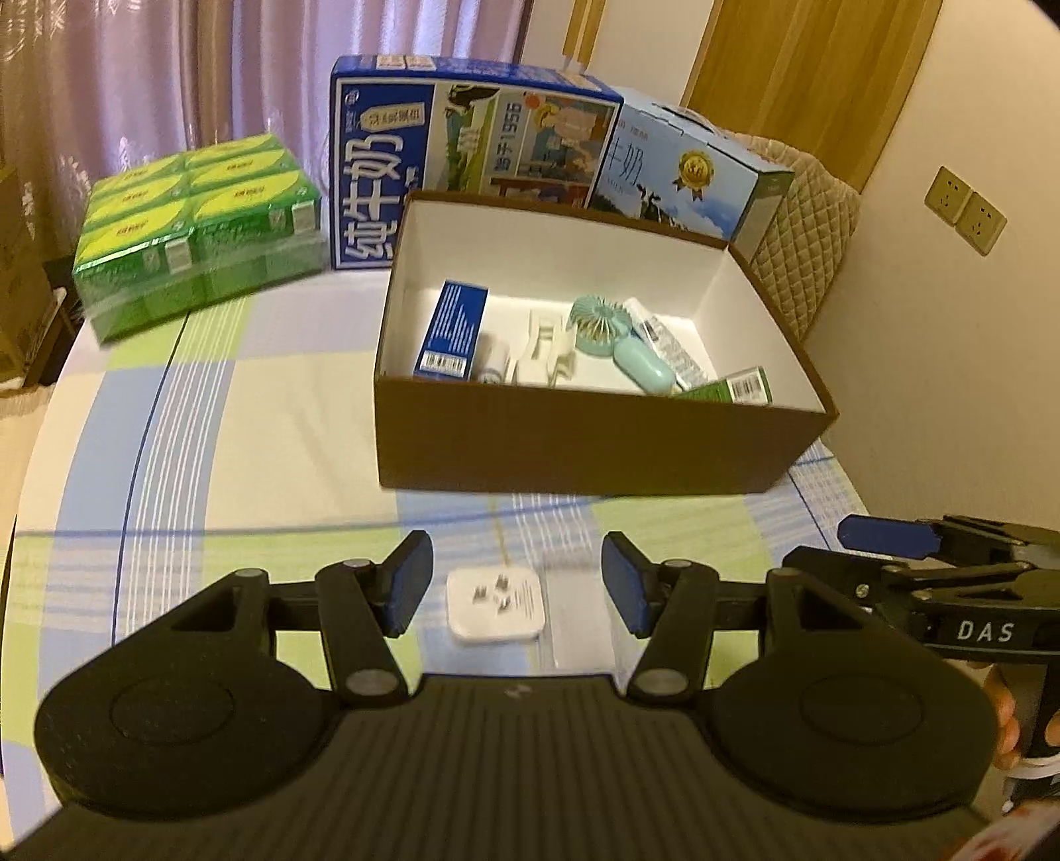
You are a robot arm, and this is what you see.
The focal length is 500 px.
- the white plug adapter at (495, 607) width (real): 6.0 centimetres
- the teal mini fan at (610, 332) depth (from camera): 47.0 centimetres
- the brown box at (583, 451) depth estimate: 33.1 centimetres
